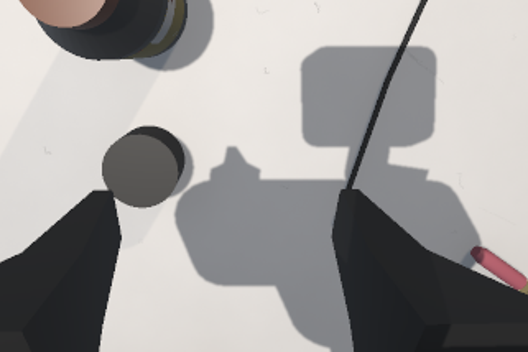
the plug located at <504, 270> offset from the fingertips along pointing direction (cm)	8.3
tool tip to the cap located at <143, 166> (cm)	12.1
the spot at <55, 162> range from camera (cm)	25.5
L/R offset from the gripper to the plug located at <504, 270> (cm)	16.5 to the right
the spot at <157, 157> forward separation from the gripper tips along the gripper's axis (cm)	10.0
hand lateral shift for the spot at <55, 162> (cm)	10.4 to the left
